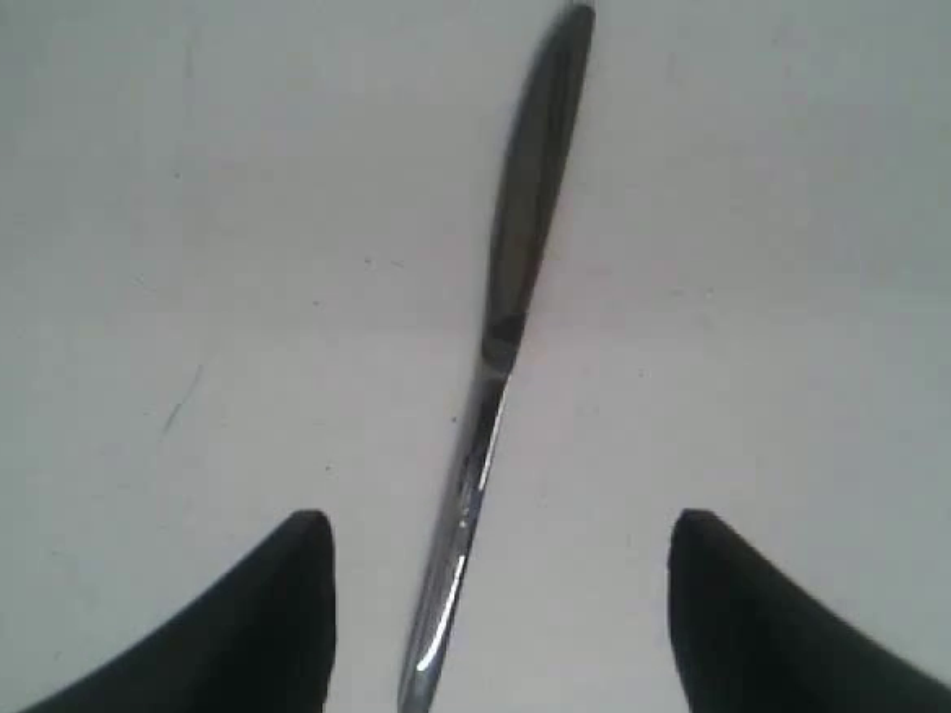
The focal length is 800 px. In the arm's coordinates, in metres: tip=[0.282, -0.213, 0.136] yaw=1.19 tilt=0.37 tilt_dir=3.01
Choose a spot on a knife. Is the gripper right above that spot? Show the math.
Knife: pixel (536, 155)
Where the gripper would land: (535, 464)
Gap right in the picture ≈ 0.000 m
Gap up in the picture ≈ 0.088 m
Picture right, in the arm's axes = (cos(yaw), sin(yaw)) = (cos(1.19), sin(1.19)) = (0.372, 0.928)
Picture up, in the arm's axes = (-sin(yaw), cos(yaw)) = (-0.928, 0.372)
Move = gap right × picture right + gap up × picture up = 0.000 × (0.372, 0.928) + 0.088 × (-0.928, 0.372) = (-0.082, 0.033) m
New position = tip + move = (0.282, -0.213) + (-0.082, 0.033) = (0.200, -0.180) m
Length of the move = √((-0.082)² + 0.033²) = 0.088 m
Lined up (within 0.02 m)? 0.088 ≥ 0.02, so no
